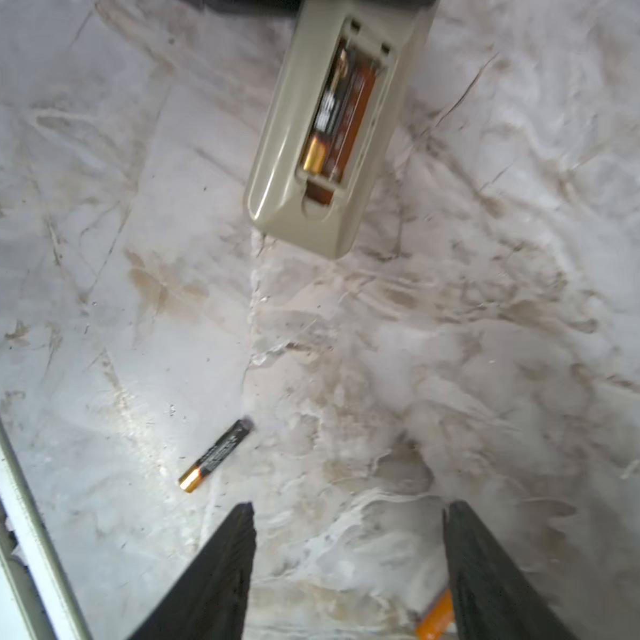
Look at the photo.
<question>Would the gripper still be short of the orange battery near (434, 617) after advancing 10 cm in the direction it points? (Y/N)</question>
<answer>N</answer>
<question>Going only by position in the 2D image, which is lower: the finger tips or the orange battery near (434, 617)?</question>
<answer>the orange battery near (434, 617)</answer>
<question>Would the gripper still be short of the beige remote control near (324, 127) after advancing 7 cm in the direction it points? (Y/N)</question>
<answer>Y</answer>
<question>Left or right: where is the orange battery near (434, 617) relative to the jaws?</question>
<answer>right</answer>
